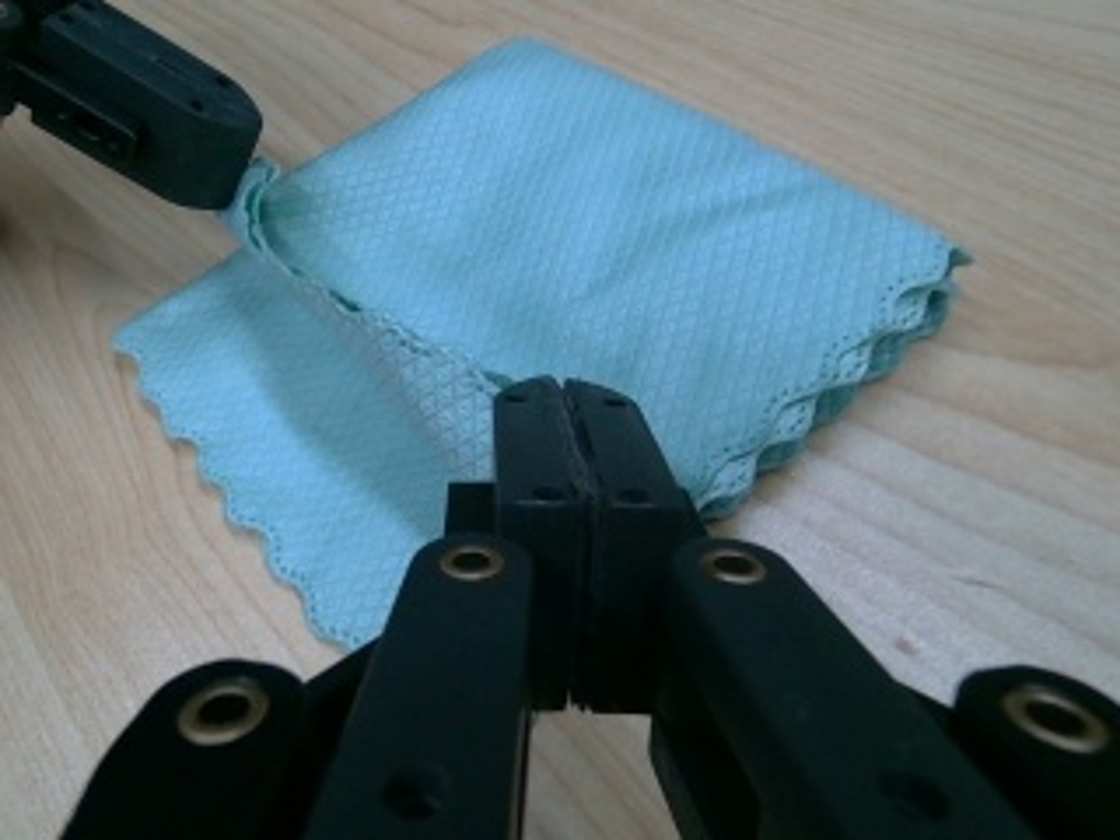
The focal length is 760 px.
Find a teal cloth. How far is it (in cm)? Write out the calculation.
Pixel: (551, 229)
Endpoints: (203, 473), (826, 179)
Size in the image = sqrt((826 - 203)^2 + (473 - 179)^2) = 689 px
Actual size ≈ 13.5 cm
Distance from the camera = focal length * actual size / size in the image = 760 * 13.5 / 689 = 14.9 cm
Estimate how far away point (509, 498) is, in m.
0.08
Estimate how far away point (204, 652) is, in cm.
13.2
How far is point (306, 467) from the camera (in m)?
0.15
